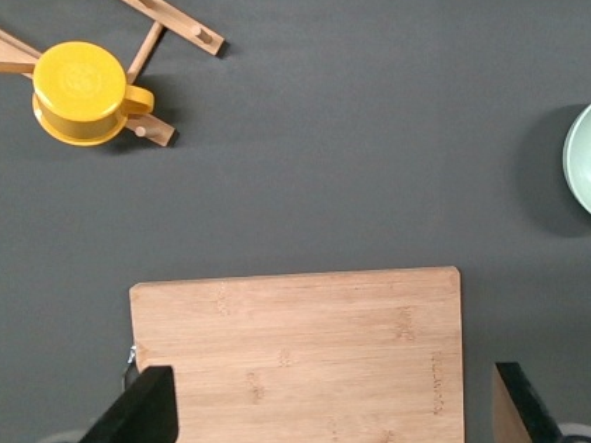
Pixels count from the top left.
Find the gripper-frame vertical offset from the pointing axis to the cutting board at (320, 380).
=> You'd move 16.4cm down.
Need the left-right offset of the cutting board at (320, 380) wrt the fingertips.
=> Something like 4.2cm to the left.
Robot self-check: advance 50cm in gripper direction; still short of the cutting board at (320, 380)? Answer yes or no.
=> no
